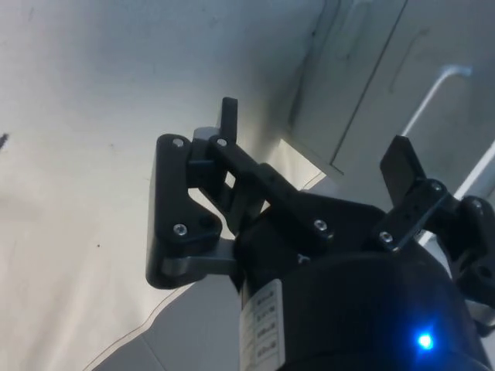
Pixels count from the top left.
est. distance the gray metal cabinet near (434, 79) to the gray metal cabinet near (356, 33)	4.3 inches
